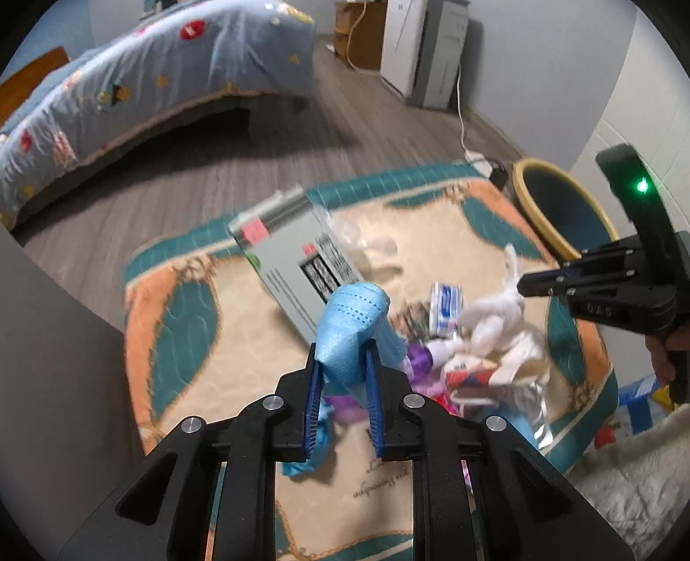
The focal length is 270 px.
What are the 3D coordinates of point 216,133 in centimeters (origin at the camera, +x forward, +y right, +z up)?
(83.3, -48.9, 56.0)

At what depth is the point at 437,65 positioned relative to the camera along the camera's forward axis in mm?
841

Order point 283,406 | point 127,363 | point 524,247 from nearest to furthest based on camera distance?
1. point 283,406
2. point 127,363
3. point 524,247

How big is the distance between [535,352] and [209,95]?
92.1 centimetres

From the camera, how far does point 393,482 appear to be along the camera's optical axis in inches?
6.63

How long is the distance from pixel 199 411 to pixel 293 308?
126mm

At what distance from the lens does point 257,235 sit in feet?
0.63

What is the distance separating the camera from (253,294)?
0.25m

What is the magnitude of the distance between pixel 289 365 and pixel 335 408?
0.05 metres

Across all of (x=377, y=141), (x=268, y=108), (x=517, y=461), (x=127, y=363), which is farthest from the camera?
(x=377, y=141)

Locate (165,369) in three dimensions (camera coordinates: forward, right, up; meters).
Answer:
(0.200, -0.166, -0.081)

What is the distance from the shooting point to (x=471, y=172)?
34.7cm

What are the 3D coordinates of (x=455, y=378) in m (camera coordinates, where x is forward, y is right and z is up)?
(0.178, 0.082, -0.072)

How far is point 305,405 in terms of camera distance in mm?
77

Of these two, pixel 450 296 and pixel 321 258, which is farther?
pixel 450 296

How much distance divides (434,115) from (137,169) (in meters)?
1.25

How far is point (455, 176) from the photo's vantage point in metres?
0.33

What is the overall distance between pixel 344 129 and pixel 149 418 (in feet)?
3.15

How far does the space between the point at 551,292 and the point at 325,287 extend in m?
0.18

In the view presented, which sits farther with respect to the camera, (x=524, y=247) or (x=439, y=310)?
(x=524, y=247)

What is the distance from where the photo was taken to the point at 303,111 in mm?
925

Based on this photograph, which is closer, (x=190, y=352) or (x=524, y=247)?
(x=190, y=352)

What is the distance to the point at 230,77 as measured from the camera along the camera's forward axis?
541mm
